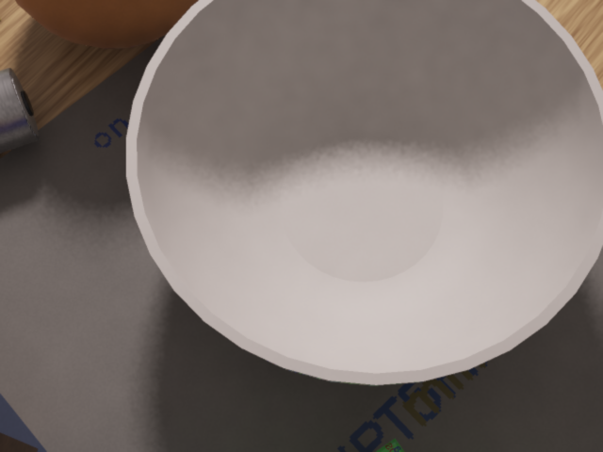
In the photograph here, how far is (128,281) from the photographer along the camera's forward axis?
29.0 cm

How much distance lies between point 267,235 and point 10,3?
5.39 inches

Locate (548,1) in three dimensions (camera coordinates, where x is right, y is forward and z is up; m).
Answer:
(0.093, 0.329, 0.084)

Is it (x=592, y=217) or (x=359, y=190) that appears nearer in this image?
(x=592, y=217)

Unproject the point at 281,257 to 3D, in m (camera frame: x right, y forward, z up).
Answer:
(-0.007, 0.287, -0.010)

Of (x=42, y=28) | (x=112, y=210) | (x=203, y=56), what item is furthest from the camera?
(x=42, y=28)

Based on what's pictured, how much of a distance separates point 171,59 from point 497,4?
0.103 metres

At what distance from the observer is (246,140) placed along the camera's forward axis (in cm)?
29.7

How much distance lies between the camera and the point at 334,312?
27.9 centimetres

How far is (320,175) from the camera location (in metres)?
0.299

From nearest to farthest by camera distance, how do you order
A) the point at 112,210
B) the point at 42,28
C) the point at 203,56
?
the point at 203,56
the point at 112,210
the point at 42,28

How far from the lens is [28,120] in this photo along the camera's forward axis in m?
0.292

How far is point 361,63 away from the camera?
0.303m

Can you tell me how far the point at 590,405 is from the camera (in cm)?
27.4

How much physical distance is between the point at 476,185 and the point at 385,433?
0.087m

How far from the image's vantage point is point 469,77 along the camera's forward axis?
11.59 inches

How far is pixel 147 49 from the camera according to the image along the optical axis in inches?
12.66

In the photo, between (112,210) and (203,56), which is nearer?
(203,56)

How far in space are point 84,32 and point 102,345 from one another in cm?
10.2

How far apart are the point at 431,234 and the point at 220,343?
78 mm

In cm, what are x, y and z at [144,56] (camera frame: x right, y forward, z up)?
(-5.7, 32.1, 6.2)

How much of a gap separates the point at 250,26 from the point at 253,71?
16 millimetres

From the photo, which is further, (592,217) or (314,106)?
(314,106)
